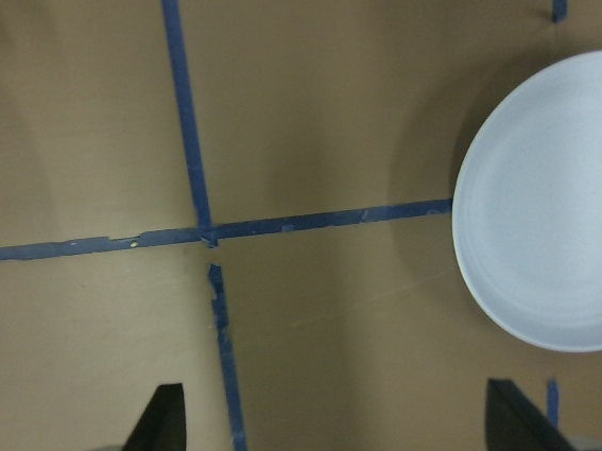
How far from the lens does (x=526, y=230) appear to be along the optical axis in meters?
0.34

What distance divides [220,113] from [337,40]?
8.6cm

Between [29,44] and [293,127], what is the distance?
0.17m

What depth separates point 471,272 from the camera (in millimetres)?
336

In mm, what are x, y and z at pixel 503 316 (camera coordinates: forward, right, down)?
(338, 138, 62)

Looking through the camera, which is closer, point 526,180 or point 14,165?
point 14,165

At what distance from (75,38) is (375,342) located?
279 mm

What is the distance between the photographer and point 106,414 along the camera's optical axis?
1.136 ft

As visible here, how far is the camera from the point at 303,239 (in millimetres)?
333

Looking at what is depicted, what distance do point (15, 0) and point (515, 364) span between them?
41.3 centimetres

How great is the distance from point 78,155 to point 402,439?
30.7cm

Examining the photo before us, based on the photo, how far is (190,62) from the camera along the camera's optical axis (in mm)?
299

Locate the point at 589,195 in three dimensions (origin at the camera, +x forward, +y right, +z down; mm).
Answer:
(344, 200, -21)

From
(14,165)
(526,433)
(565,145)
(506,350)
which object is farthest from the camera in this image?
(506,350)

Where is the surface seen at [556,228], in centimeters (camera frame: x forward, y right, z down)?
(34.7, 17.9, 0.2)

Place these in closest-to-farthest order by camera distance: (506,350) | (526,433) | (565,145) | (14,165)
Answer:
1. (526,433)
2. (14,165)
3. (565,145)
4. (506,350)

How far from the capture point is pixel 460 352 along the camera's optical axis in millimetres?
366

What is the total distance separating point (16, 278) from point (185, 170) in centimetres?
13.1

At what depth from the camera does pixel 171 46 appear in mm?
296

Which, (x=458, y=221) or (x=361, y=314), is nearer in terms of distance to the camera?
(x=458, y=221)

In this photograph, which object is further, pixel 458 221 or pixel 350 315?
pixel 350 315

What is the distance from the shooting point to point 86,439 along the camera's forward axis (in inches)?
13.75

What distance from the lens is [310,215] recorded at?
1.083ft
